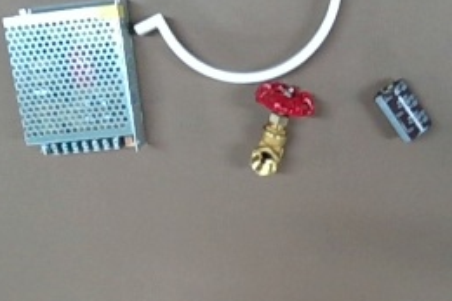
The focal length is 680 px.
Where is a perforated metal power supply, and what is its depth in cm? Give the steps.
Location: (70, 51)
Opposite edges: (64, 6), (83, 152)
Size in the image = sqrt((83 - 64)^2 + (152 - 6)^2) = 147 px
Physical size: about 12.8 cm
Distance = focal length * physical size / size in the image = 680 * 12.8 / 147 = 59.2 cm
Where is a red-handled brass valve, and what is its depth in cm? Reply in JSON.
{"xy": [287, 103], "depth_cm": 56.5}
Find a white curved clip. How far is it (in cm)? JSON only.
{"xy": [240, 77], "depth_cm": 57.4}
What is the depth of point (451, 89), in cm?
58.2
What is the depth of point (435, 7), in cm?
56.7
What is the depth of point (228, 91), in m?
0.60
